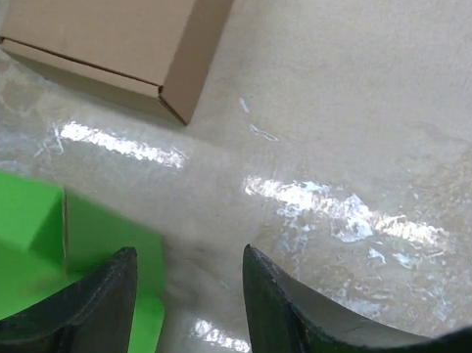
my fingertips and the box near (127, 36): how far apart in m? Number only. Answer: 0.101
